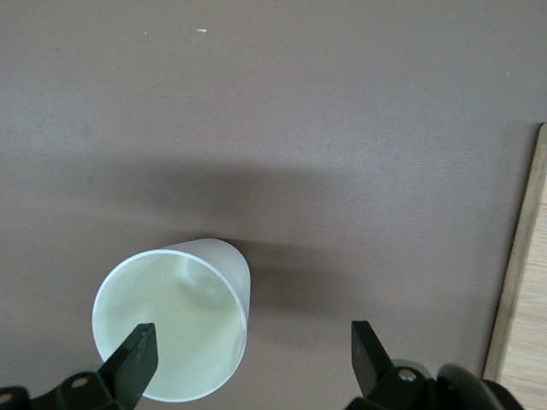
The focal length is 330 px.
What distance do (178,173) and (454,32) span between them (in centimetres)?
20.3

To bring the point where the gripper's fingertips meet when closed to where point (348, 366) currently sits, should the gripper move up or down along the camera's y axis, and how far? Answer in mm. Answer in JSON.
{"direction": "down", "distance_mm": 55}

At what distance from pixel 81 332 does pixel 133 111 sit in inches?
6.65

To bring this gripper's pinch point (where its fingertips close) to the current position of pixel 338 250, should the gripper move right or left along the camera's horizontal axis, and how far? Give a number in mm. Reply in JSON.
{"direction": "right", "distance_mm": 54}

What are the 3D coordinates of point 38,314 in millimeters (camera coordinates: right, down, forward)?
(-179, 82, 247)

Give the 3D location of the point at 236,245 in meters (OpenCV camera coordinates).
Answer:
(-0.027, 0.028, 0.232)

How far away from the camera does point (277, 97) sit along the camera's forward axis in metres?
0.22

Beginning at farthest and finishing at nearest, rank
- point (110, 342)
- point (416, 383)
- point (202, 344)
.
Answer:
point (202, 344) → point (110, 342) → point (416, 383)

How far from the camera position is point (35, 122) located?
23.4cm

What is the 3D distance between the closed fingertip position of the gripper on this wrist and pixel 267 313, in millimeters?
74

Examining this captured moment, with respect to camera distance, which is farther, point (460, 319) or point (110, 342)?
point (460, 319)

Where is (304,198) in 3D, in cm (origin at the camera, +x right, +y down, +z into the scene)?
(2.0, -0.5, 22.6)

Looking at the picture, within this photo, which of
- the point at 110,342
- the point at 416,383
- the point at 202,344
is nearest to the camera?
the point at 416,383

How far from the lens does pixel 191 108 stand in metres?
0.23

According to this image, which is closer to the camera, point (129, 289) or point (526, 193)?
point (129, 289)

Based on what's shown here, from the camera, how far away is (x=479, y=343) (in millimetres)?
226

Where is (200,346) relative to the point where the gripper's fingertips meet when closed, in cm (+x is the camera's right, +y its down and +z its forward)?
(-3.3, 2.2, 2.9)

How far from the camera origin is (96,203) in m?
0.24

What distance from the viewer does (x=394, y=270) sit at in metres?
0.23

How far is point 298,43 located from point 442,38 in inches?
3.61

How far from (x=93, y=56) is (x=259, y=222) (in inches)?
6.39

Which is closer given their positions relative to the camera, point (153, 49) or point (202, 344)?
point (202, 344)

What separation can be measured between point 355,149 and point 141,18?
0.558 feet

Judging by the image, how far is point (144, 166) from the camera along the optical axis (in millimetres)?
231

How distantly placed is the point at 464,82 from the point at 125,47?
0.744ft

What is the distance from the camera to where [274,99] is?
0.724 ft

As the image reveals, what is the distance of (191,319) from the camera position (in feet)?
0.71
